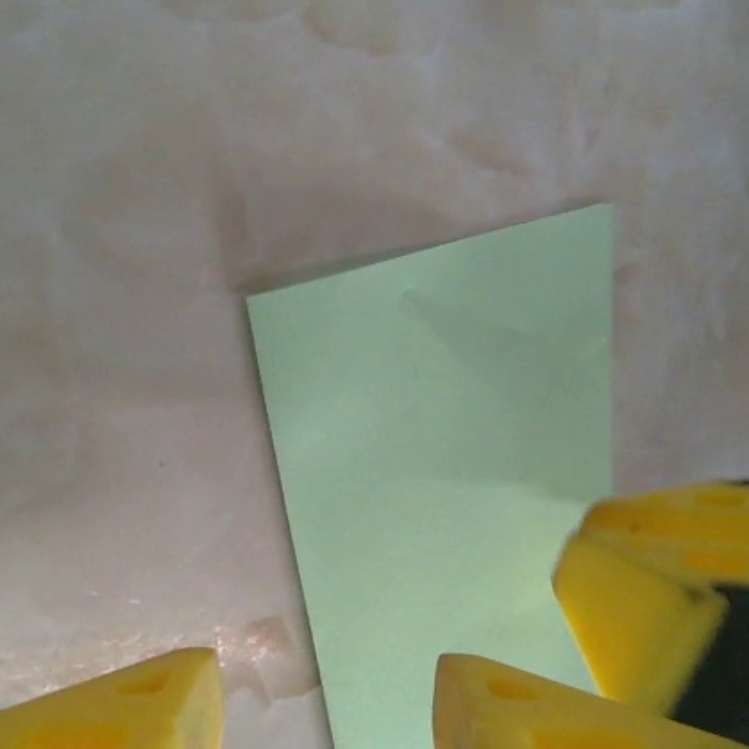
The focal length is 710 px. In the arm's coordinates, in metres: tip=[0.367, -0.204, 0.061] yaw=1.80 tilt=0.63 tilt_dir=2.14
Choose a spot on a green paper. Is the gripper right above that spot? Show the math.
Green paper: at (438, 397)
Where the gripper would land: (190, 564)
Gap right in the picture ≈ 0.057 m
Gap up in the picture ≈ 0.026 m
Picture right, in the arm's axes = (cos(yaw), sin(yaw)) = (cos(1.80), sin(1.80)) = (-0.227, 0.974)
Picture up, in the arm's axes = (-sin(yaw), cos(yaw)) = (-0.974, -0.227)
Move = gap right × picture right + gap up × picture up = 0.057 × (-0.227, 0.974) + 0.026 × (-0.974, -0.227) = (-0.038, 0.050) m
New position = tip + move = (0.367, -0.204) + (-0.038, 0.050) = (0.329, -0.154) m
Length of the move = √((-0.038)² + 0.050²) = 0.063 m
Lined up (within 0.02 m)? 0.063 ≥ 0.02, so no
